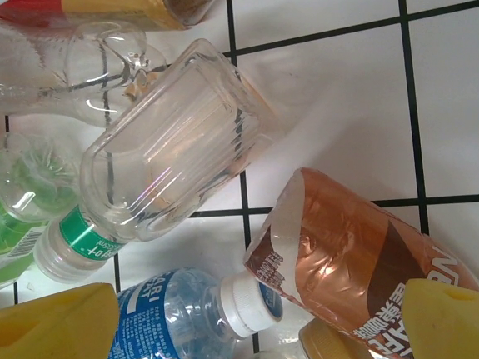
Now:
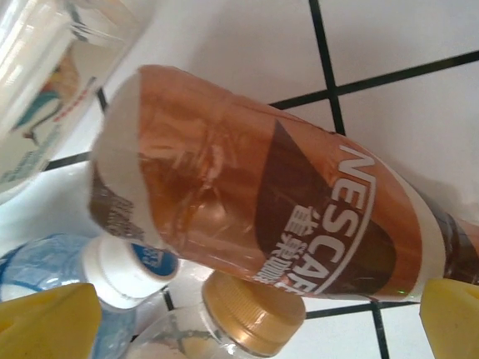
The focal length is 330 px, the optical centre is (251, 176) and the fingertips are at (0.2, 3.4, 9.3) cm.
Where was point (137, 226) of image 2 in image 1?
[280, 275]
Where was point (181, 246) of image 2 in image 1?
[306, 296]
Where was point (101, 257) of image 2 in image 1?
[234, 292]
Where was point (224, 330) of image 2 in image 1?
out of view
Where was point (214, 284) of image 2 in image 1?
[312, 333]
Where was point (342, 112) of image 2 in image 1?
[428, 217]
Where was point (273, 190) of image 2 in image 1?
[385, 269]
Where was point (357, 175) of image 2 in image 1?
[445, 270]
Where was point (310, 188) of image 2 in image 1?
[411, 273]
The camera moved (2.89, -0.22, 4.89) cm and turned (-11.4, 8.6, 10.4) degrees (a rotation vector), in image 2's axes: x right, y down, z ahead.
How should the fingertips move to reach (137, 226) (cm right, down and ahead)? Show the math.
In image 1: (280, 275)
Lens distortion: small
With the camera's turn undone = (280, 275) rotated by (11.4, -8.6, -10.4) degrees = (241, 204)
Disparity in x = 241 − 137 = 104 px
Pixels from centre = 241 − 251 = -10 px
Depth = (focal length × move right − pixels from centre × move ahead) / disparity = (330 × 2.89 − (-10) × 4.89) / 104 = (953.7 − (-48.9)) / 104 = 1002.6 / 104 = 9.6 cm
Right of the camera = (x − centre x) × depth / focal length = (137 − 251) × 9.6 / 330 = -3.3 cm
Down from the camera = (y − centre y) × depth / focal length = (226 − 176) × 9.6 / 330 = 1.5 cm
From the fingertips = (right, down, depth) − fingertips = (-3.3, 1.5, 9.6) − (0.2, 3.4, 9.3) = (-3.5, -1.9, 0.3) cm
Is that point where the fingertips would close? maybe
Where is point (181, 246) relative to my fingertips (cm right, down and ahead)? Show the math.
In image 1: (306, 296)
Lens distortion: small
With the camera's turn undone = (306, 296) rotated by (11.4, -8.6, -10.4) degrees = (268, 218)
Disparity in x = 268 − 181 = 87 px
Pixels from centre = 268 − 251 = 17 px
Depth = (focal length × move right − pixels from centre × move ahead) / disparity = (330 × 2.89 − 17 × 4.89) / 87 = (953.7 − 83.13) / 87 = 870.57 / 87 = 10.0 cm
Right of the camera = (x − centre x) × depth / focal length = (181 − 251) × 10.0 / 330 = -2.1 cm
Down from the camera = (y − centre y) × depth / focal length = (246 − 176) × 10.0 / 330 = 2.1 cm
From the fingertips = (right, down, depth) − fingertips = (-2.1, 2.1, 10.0) − (0.2, 3.4, 9.3) = (-2.3, -1.3, 0.7) cm
Is that point where the fingertips would close? maybe
